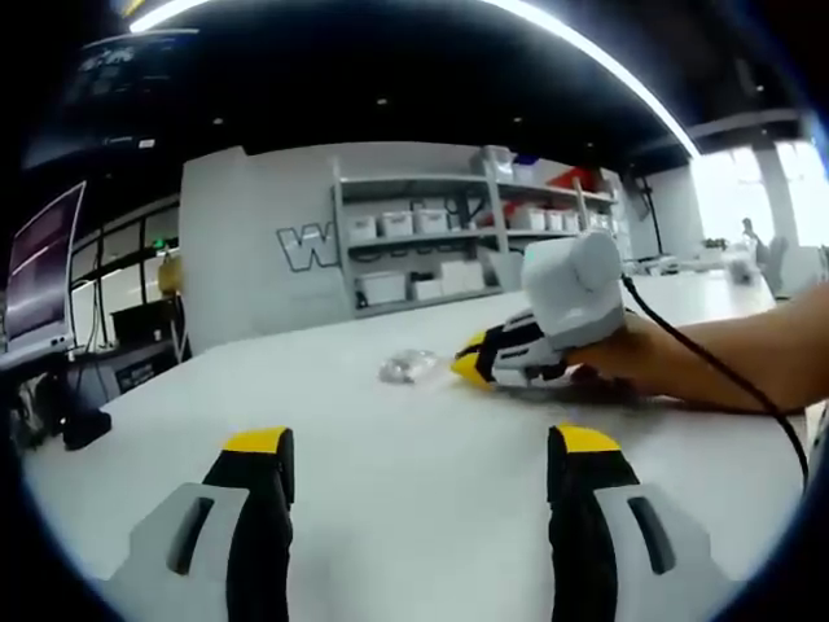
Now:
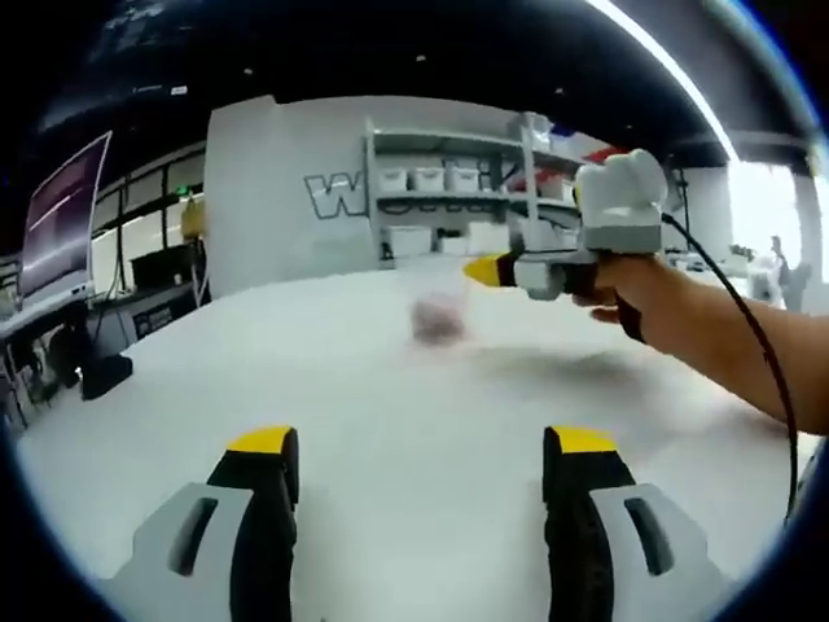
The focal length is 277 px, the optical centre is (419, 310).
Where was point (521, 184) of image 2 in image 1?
[489, 219]
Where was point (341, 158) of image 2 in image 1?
[310, 209]
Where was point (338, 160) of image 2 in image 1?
[308, 210]
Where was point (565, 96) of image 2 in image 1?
[524, 124]
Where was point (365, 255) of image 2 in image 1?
[340, 306]
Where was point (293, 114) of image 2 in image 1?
[262, 166]
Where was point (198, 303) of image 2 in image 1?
[179, 359]
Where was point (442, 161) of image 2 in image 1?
[409, 204]
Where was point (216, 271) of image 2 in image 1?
[195, 328]
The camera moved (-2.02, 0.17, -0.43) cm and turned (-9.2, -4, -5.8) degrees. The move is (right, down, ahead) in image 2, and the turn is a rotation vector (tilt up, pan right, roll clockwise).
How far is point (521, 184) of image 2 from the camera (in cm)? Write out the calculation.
Same point in image 1: (489, 219)
Lens distortion: too large to triangulate
Depth by eye ~ 284.2 cm
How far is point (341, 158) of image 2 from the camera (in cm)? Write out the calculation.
Same point in image 1: (310, 209)
Lens distortion: too large to triangulate
Depth by eye ~ 237.4 cm
